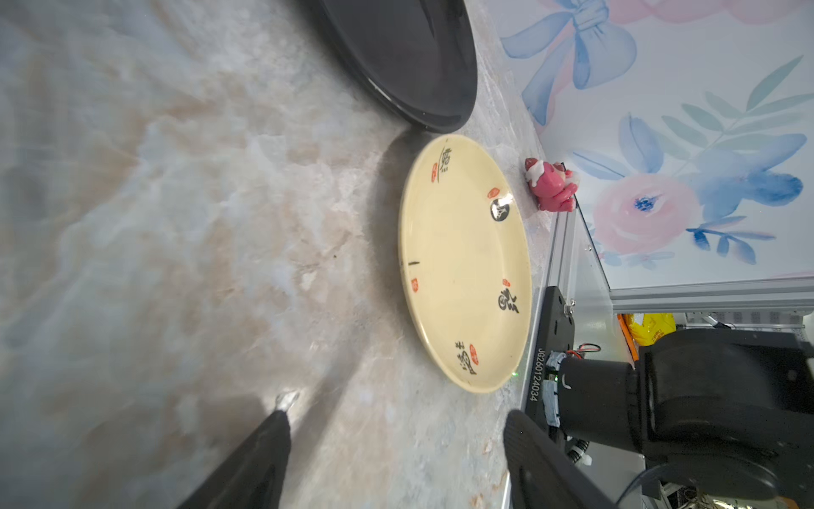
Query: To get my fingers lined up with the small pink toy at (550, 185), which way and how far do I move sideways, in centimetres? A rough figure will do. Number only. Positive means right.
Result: +15
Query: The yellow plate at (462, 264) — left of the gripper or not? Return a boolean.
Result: false
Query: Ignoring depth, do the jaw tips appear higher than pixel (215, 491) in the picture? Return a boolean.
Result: true
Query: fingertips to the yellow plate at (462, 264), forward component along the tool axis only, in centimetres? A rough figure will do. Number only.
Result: 12
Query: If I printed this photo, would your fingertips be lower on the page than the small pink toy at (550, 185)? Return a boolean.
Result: true
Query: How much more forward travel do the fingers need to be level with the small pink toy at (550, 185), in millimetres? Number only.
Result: 232
